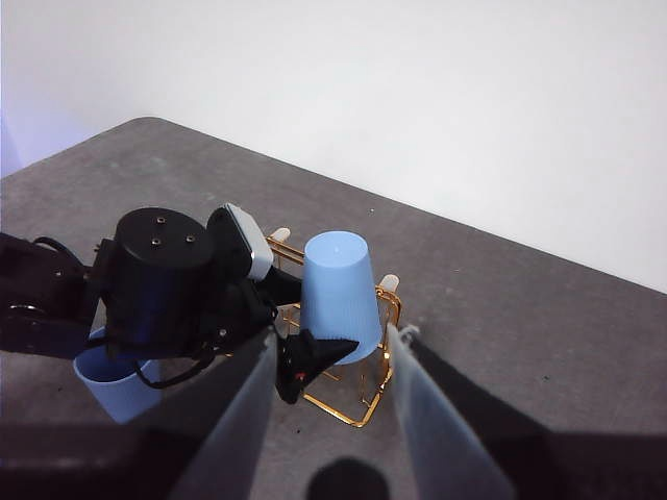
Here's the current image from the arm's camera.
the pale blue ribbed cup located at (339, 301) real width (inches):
2
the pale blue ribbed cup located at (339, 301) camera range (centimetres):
34
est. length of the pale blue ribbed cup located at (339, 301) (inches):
4
